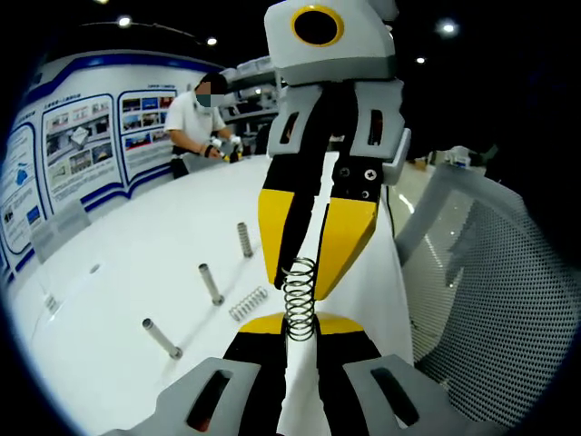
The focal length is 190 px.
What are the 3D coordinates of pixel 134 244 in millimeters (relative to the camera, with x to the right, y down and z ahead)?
(-396, 53, 349)

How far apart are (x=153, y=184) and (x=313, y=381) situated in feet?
8.49

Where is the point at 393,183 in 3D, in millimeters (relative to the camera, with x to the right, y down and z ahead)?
(48, -20, 84)

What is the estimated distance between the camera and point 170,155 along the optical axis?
2.07 meters

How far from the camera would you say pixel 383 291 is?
0.22m

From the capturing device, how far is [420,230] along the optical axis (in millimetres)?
268

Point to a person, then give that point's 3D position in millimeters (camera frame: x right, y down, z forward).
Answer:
(195, 119), at (-716, -742, 1095)

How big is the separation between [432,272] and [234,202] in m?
0.52

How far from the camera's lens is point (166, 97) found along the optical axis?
1.71 m

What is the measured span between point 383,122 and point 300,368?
19.7 cm

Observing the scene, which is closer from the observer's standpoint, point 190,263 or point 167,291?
point 167,291

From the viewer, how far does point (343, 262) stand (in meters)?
0.08

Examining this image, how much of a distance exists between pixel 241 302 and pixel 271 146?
0.18 meters

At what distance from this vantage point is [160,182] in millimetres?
1986

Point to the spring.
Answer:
[299,294]

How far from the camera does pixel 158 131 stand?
5.835 ft

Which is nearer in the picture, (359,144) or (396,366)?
(396,366)

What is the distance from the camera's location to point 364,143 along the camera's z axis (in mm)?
82

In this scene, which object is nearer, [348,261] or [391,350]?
[348,261]
